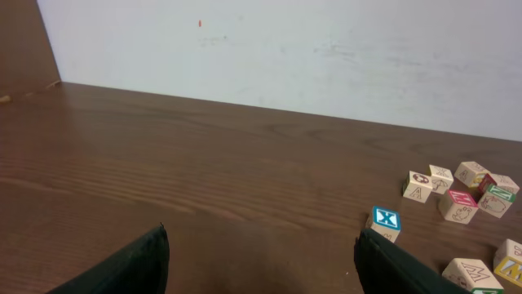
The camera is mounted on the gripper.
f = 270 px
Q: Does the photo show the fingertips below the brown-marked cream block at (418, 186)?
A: Yes.
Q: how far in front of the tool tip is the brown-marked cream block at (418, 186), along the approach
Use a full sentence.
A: Along the gripper's pointing direction, the brown-marked cream block at (418, 186) lies ahead of the fingertips by 9.3 inches.
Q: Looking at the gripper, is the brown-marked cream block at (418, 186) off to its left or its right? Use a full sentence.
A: The brown-marked cream block at (418, 186) lies to the gripper's right.
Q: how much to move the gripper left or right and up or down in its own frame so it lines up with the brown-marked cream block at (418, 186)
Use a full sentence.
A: To line the gripper up with the brown-marked cream block at (418, 186) in its own frame, it should move 8.5 inches right and 5.5 inches down.
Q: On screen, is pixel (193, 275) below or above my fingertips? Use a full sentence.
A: In the image, pixel (193, 275) is below the fingertips.
